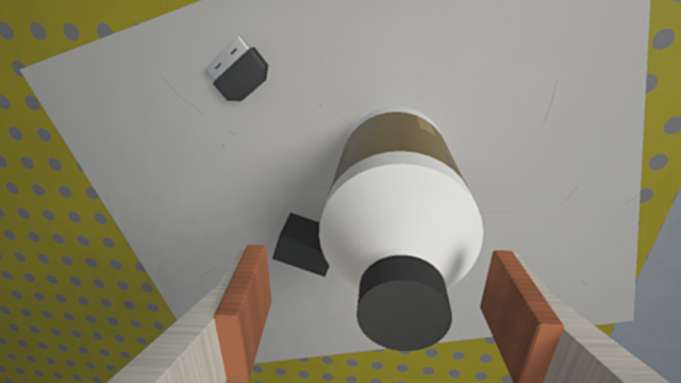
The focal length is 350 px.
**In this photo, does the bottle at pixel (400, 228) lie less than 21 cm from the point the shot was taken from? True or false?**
True.

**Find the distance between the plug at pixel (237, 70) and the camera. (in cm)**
22.3 cm.

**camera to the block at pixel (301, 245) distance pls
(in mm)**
244 mm.

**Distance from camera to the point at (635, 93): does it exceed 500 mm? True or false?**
False.

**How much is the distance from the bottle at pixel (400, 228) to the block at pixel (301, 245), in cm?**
13.1 cm.

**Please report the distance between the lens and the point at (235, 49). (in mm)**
219 mm.

